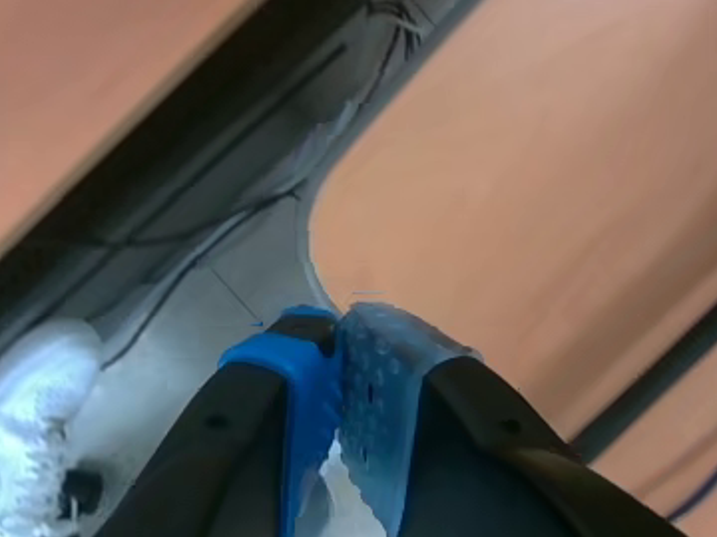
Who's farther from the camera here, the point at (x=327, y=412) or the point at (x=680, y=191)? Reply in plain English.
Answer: Measured from the camera, the farther of the point at (x=327, y=412) and the point at (x=680, y=191) is the point at (x=680, y=191).
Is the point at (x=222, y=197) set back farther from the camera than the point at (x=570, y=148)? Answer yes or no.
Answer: Yes
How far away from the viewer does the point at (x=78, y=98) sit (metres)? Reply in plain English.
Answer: The camera's distance to the point at (x=78, y=98) comes out to 0.400 m.
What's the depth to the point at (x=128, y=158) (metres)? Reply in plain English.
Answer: The camera's distance to the point at (x=128, y=158) comes out to 0.536 m.
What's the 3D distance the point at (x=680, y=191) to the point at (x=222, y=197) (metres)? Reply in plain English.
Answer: In the real scene, the point at (x=680, y=191) and the point at (x=222, y=197) are separated by 0.462 m, point to point.
